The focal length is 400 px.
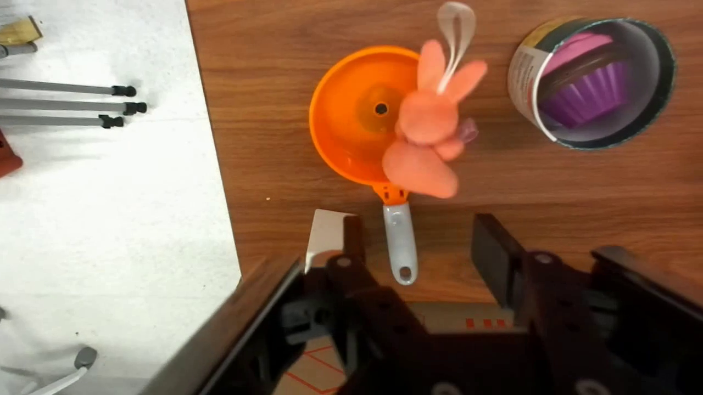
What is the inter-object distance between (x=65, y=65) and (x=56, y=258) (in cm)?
64.6

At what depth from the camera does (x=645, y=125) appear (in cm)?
20.4

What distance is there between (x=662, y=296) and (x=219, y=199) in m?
1.157

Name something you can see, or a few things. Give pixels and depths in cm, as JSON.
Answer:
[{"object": "purple cup", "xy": [590, 96], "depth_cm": 20.6}, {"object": "orange bowl", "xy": [343, 118], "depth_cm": 27.0}, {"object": "can", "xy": [528, 69], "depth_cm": 21.6}, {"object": "pink rabbit", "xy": [428, 124], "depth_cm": 22.5}]

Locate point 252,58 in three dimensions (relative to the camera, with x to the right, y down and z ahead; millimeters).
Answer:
(-66, -94, 272)

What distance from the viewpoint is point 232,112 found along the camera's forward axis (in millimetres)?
289

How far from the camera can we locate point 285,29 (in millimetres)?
263

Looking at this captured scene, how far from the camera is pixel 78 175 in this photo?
3.866 feet

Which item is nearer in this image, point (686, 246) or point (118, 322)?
point (686, 246)

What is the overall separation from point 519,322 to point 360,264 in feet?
0.172

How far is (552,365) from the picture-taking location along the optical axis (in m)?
0.075

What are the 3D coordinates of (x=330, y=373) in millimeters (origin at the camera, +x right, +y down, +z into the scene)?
(-16, 141, 321)

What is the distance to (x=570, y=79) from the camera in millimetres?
205

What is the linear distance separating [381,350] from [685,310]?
7.9 centimetres

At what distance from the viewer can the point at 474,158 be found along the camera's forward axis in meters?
0.284

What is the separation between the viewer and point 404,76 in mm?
251

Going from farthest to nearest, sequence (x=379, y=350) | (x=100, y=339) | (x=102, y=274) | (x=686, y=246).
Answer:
(x=100, y=339)
(x=102, y=274)
(x=686, y=246)
(x=379, y=350)

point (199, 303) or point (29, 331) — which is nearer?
point (199, 303)
